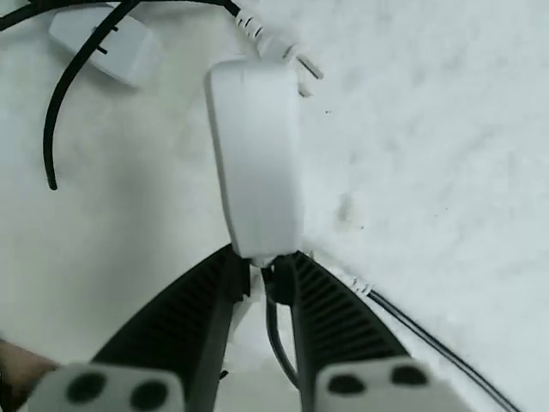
camera distance the loose two-prong plug at <292, 57> minus the spot at pixel <84, 392>: 13 cm
camera distance the spot at pixel <500, 337> minus the spot at pixel <362, 346>: 14 cm
camera range to the spot at pixel <331, 324>: 9 cm
the spot at pixel <138, 295> vs the spot at pixel <395, 139> closest: The spot at pixel <395, 139>
distance from camera to the spot at pixel <413, 227>: 22 cm
